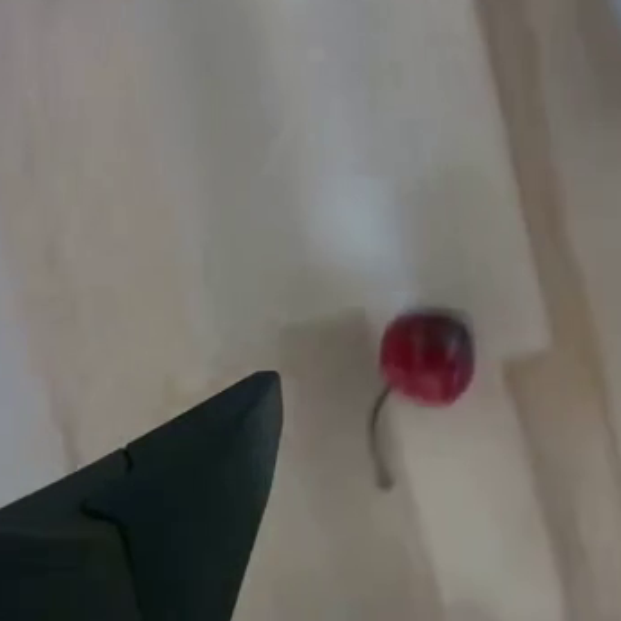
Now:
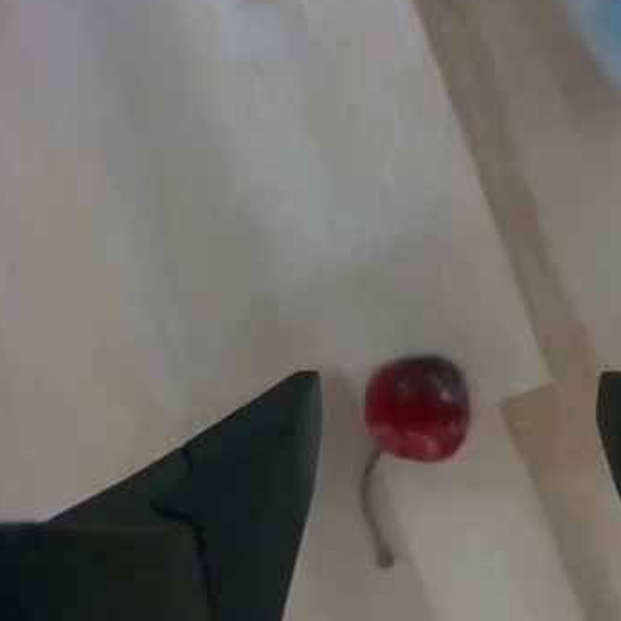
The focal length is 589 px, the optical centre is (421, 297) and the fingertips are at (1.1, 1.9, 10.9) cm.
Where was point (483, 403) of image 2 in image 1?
[487, 357]
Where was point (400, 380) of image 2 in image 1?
[414, 331]
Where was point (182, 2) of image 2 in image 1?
out of view
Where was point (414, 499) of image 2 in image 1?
[416, 434]
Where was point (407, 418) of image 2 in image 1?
[417, 366]
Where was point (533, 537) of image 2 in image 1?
[517, 478]
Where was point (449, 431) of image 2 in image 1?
[453, 380]
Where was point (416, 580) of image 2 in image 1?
[411, 505]
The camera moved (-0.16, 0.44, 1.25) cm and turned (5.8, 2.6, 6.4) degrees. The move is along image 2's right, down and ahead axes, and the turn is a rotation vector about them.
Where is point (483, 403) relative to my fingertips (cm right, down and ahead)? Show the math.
Match in image 1: (487, 357)
Lens distortion: small
With the camera's turn undone = (487, 357) rotated by (-5.8, -2.6, -6.4) degrees = (471, 411)
Shift in x = 471 - 483 = -12 px
Pixels from centre = 471 - 421 = 50 px
Depth = (focal length * move right - pixels from centre * move ahead) / shift = (589 * (-0.16) - 50 * 1.25) / (-12) = (-94.24 - 62.5) / (-12) = -156.74 / (-12) = 13.1 cm
Right of the camera = (x - centre x) * depth / focal length = (483 - 421) * 13.1 / 589 = 1.4 cm
Down from the camera = (y - centre y) * depth / focal length = (403 - 297) * 13.1 / 589 = 2.4 cm
From the fingertips = (right, down, depth) - fingertips = (1.4, 2.4, 13.1) - (1.1, 1.9, 10.9) = (0.3, 0.5, 2.2) cm
Between the fingers? no
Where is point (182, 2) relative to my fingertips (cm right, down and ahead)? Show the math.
Match in image 1: out of view, so can't triangulate
Estimated depth ~ 13.2 cm
Right of the camera = (x - centre x) * depth / focal length = (182 - 421) * 13.2 / 589 = -5.4 cm
Down from the camera = (y - centre y) * depth / focal length = (2 - 297) * 13.2 / 589 = -6.6 cm
From the fingertips = (right, down, depth) - fingertips = (-5.4, -6.6, 13.2) - (1.1, 1.9, 10.9) = (-6.5, -8.5, 2.3) cm
Between the fingers? no
